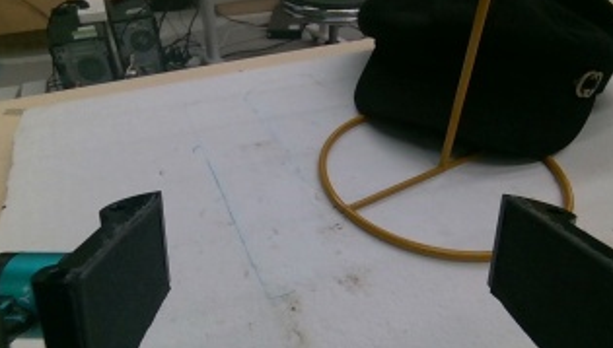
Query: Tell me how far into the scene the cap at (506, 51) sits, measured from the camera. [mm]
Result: About 307 mm
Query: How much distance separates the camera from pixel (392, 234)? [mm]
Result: About 241 mm
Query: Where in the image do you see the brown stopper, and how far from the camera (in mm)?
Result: I don't see the brown stopper anywhere in the frame.
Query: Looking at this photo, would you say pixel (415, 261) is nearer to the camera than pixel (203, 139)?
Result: Yes
